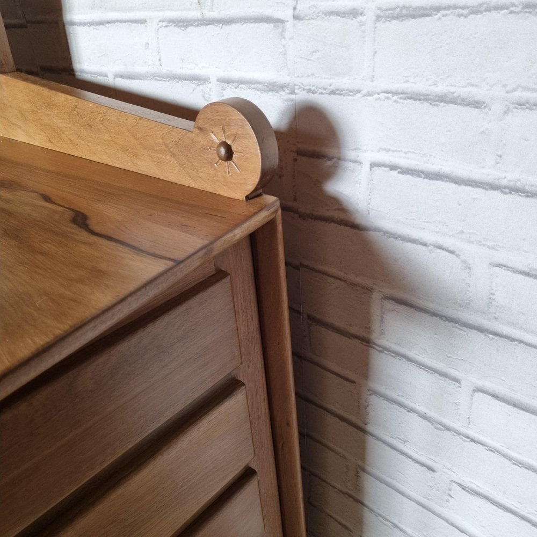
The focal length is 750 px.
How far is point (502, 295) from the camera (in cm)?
75.1
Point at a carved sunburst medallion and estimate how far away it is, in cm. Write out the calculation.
Pixel: (225, 151)
Edges: (211, 130), (231, 174)
Size in pixels = √((231 − 211)² + (174 − 130)²) = 48 px
True size ≈ 4.5 cm
Distance = focal length × true size / size in pixels = 750 × 4.5 / 48 = 70.3 cm
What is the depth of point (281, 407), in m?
0.844
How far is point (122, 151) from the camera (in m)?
0.801
